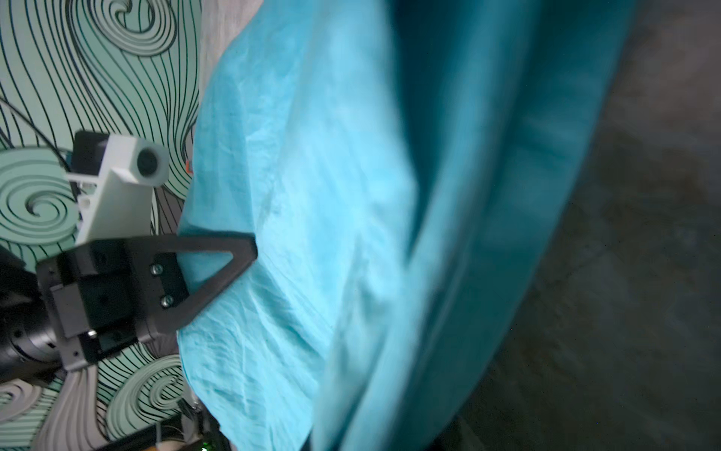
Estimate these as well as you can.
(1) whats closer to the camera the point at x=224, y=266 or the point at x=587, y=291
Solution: The point at x=587, y=291.
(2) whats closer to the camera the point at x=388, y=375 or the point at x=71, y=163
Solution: The point at x=388, y=375.
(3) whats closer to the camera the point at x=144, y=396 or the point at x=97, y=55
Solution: The point at x=97, y=55.
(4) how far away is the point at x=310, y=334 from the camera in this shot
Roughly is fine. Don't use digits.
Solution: One hundred nineteen millimetres.
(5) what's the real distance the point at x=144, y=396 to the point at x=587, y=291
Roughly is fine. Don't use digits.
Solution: Eight hundred thirty-six millimetres.
